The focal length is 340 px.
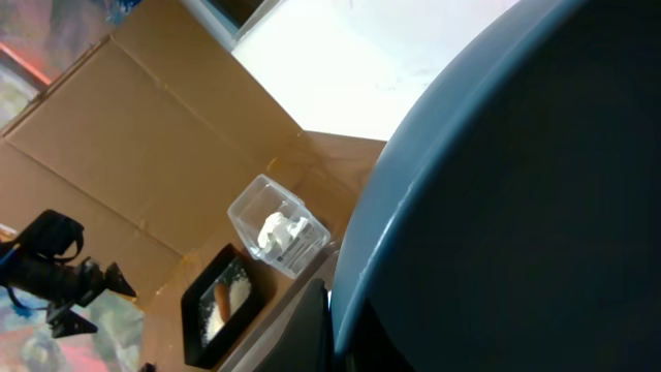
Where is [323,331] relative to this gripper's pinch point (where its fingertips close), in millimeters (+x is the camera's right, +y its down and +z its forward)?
(-1, -7, -31)

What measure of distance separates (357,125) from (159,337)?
29.30 inches

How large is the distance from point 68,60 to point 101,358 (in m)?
0.932

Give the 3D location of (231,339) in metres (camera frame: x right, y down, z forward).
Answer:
(-0.180, 0.292, 0.628)

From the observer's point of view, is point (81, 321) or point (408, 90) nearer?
point (408, 90)

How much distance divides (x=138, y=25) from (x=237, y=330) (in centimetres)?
87.2

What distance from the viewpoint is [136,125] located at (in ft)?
3.251

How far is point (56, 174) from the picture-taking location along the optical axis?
93.0 cm

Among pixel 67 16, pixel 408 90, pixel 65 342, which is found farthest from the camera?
pixel 65 342

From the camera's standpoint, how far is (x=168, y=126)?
3.377 ft

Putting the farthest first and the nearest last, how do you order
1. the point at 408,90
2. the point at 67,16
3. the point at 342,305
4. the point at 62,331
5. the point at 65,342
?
the point at 65,342 → the point at 67,16 → the point at 62,331 → the point at 408,90 → the point at 342,305

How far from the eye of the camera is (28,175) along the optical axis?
905 millimetres

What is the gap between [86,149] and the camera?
947 millimetres

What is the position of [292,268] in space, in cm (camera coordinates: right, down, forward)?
(-6.4, 15.3, 61.6)

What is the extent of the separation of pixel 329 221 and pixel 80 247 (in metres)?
0.461

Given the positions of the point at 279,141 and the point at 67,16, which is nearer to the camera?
the point at 67,16

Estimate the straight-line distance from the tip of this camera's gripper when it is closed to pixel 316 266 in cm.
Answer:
52.7

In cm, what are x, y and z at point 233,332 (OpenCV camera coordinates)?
(-17.6, 27.8, 62.8)

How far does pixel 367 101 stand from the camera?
0.668 m

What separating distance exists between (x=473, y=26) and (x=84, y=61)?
100.4 centimetres

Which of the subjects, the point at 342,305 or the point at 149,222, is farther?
the point at 149,222

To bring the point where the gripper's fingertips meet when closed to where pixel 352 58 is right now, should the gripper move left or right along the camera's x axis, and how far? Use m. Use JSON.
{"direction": "right", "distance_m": 0.044}

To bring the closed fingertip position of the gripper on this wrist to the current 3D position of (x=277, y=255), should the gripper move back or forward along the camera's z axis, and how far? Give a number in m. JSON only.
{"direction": "forward", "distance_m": 0.508}

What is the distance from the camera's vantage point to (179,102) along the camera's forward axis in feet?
3.372

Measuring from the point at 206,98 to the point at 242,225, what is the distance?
1.672ft

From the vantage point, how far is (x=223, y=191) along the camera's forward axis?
3.741ft

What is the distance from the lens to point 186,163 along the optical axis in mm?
1073
